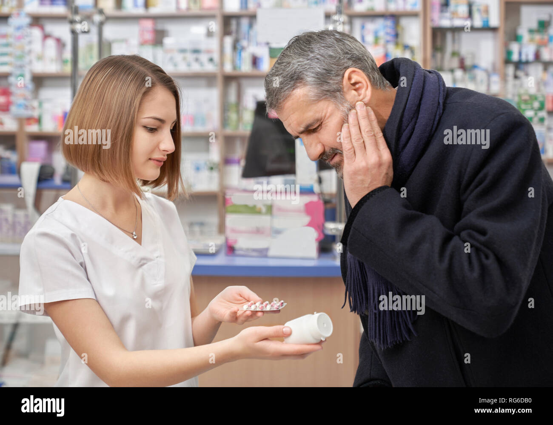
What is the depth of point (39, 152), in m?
4.91
